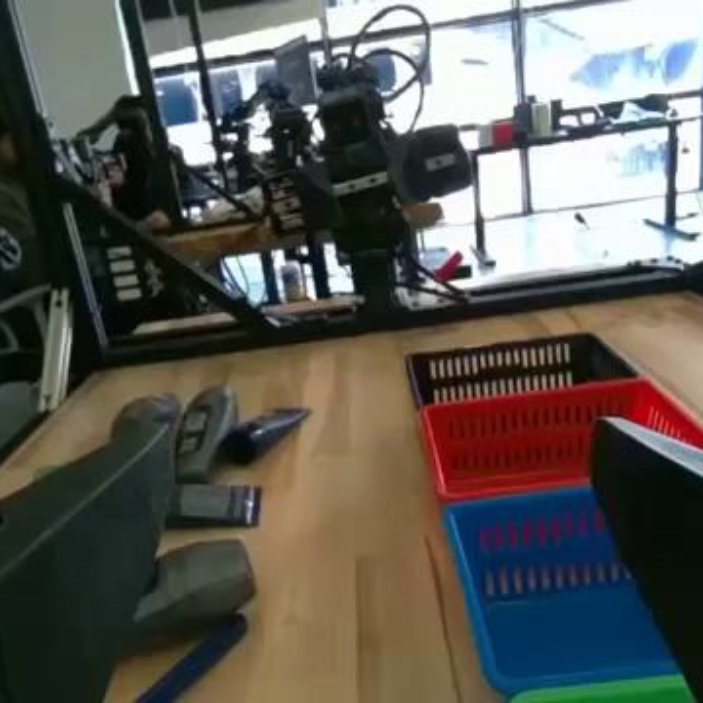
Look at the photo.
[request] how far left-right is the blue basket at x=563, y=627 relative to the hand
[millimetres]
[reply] 96mm to the right
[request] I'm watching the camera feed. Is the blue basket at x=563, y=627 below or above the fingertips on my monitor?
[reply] below
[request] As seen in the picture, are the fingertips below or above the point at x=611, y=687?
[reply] above
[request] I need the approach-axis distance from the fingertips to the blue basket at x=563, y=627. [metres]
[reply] approx. 0.141m
